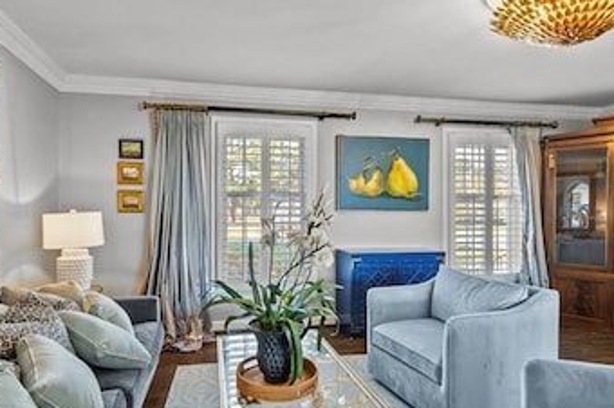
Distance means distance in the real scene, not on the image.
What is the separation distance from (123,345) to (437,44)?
2832 mm

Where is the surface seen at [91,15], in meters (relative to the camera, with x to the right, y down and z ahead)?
(-1.34, -1.15, 2.55)

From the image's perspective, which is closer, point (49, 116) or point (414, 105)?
point (49, 116)

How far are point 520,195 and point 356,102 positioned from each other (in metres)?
2.17

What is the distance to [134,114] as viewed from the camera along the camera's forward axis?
3.87 m

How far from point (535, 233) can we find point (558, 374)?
3.70m

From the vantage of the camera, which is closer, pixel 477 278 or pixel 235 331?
pixel 477 278

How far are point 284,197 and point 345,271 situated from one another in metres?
0.96

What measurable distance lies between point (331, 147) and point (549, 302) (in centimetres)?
256

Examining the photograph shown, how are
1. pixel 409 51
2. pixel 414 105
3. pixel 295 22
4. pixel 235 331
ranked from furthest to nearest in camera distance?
1. pixel 414 105
2. pixel 235 331
3. pixel 409 51
4. pixel 295 22

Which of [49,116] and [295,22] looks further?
[49,116]

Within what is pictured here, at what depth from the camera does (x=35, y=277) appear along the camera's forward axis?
10.2 feet

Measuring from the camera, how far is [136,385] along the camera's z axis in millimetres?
1906

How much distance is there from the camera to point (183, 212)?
3817mm

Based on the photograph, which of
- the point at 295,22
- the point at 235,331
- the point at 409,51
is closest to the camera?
the point at 295,22

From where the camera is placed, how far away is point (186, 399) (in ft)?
8.49

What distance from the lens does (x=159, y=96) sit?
3913 millimetres

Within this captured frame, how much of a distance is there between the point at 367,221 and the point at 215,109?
1.94 meters

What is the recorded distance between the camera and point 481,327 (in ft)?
7.36

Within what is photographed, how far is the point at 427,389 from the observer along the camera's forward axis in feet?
7.66

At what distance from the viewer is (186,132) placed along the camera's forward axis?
389cm

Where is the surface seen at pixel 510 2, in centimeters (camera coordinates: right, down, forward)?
(98, -98, 222)

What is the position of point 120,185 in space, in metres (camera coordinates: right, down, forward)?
(-1.78, -0.17, 3.84)
